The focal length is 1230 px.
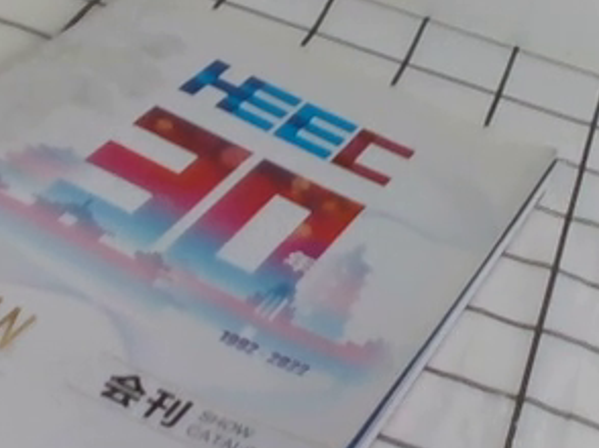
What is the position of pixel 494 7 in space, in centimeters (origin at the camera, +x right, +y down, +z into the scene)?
(10.1, -11.3, 64.2)

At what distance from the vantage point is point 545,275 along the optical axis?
51.1cm

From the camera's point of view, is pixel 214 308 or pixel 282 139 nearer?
pixel 214 308

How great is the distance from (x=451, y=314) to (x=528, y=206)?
8.7 cm

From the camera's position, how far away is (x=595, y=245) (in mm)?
534

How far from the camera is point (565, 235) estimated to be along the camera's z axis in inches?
21.07

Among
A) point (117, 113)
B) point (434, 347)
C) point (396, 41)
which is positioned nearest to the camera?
point (434, 347)

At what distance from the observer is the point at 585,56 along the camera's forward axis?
2.108 ft

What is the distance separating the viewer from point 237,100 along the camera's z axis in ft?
1.783

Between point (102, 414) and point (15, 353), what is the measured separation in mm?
37

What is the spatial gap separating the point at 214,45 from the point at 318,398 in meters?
0.219

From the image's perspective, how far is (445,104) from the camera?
59.9 centimetres

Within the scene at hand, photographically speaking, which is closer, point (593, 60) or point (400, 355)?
point (400, 355)

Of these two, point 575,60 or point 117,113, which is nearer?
point 117,113

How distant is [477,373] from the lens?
46.0 cm

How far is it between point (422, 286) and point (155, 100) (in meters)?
0.146

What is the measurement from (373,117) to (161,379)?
19.2 cm

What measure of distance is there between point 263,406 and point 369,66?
252 mm

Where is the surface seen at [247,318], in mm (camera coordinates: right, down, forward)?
(-19, 34, 440)

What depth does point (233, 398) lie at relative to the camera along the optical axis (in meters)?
0.409

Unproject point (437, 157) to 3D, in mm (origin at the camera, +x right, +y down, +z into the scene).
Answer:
(60, -29, 540)

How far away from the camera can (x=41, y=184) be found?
477 mm

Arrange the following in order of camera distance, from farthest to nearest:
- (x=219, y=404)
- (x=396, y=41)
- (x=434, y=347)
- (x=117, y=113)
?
(x=396, y=41)
(x=117, y=113)
(x=434, y=347)
(x=219, y=404)
